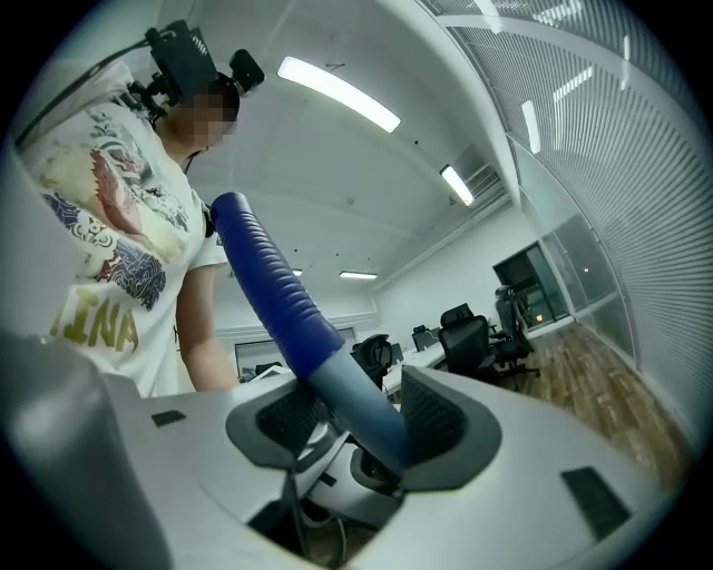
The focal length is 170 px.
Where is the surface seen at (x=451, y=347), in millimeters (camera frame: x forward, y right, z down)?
(1515, 928, 637)

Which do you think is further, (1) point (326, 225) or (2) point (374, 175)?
(1) point (326, 225)

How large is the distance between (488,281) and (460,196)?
211.6cm

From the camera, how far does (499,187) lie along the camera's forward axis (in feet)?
8.769

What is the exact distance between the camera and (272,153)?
5.958ft

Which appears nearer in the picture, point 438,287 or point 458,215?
point 458,215

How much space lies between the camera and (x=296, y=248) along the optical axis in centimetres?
367.7

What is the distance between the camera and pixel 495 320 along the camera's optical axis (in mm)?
3218

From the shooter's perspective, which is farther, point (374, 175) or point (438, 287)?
point (438, 287)

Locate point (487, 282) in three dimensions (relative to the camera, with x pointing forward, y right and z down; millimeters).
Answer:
(3375, 2979, -62)

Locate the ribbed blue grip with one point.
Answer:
(267, 277)

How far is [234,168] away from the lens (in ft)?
5.816

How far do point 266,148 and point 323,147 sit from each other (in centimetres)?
79.4

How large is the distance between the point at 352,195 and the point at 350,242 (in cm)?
129.2

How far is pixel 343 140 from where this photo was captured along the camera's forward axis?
1.982m

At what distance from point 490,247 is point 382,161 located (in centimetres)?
303.5

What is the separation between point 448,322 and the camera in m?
1.597

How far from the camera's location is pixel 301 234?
10.968ft
